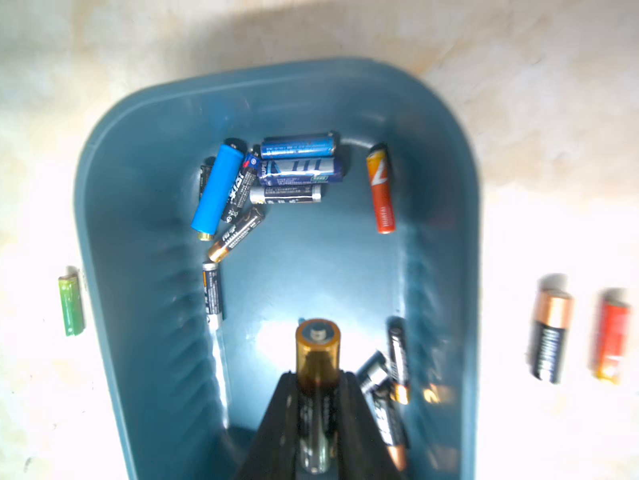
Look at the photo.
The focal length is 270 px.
[INFO] the copper-capped battery located at (x=554, y=301) overall length: 1.9 inches
[INFO] the copper-capped battery located at (x=554, y=301) distance to camera: 5.6 inches
[INFO] distance camera to the orange battery located at (x=376, y=157): 5.6 inches
